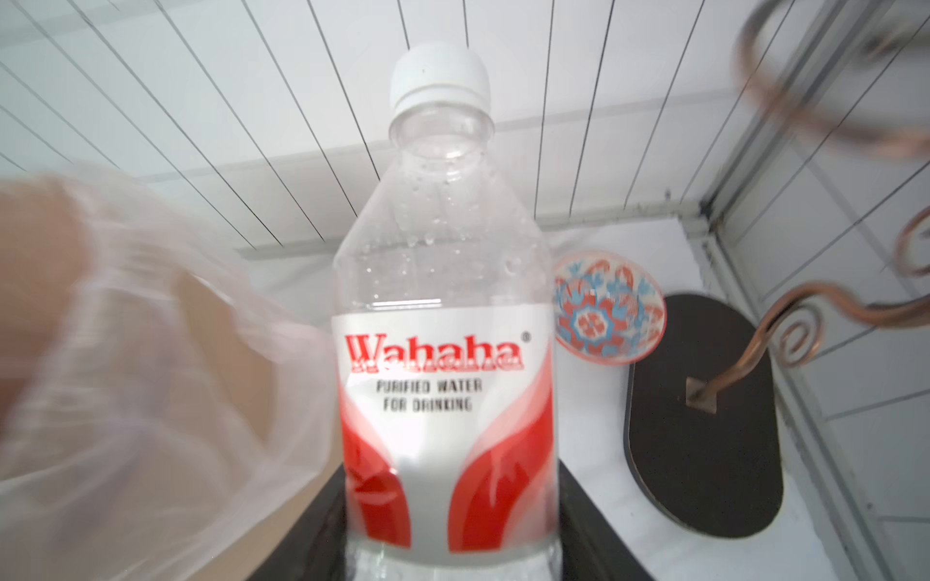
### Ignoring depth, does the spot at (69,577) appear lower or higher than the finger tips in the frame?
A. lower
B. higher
A

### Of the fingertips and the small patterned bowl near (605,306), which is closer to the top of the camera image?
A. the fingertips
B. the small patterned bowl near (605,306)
B

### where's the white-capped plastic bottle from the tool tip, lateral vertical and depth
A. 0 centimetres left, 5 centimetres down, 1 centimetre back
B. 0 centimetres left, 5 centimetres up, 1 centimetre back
B

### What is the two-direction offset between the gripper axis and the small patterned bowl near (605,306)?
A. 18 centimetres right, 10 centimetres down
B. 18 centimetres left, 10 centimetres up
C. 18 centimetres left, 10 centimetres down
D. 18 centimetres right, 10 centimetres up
A

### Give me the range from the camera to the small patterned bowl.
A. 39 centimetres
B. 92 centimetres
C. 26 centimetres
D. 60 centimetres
A

